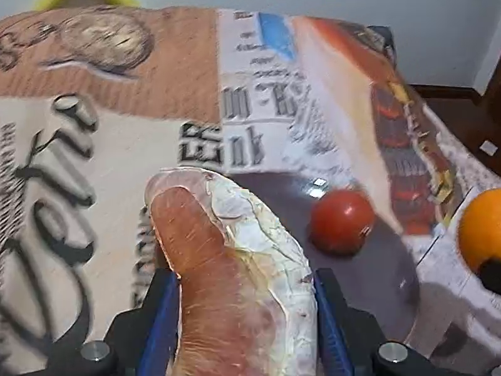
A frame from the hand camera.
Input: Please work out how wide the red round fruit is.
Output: My estimate is 1.9 in.
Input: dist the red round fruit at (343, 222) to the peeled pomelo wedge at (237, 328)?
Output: Roughly 7.2 in in a straight line.
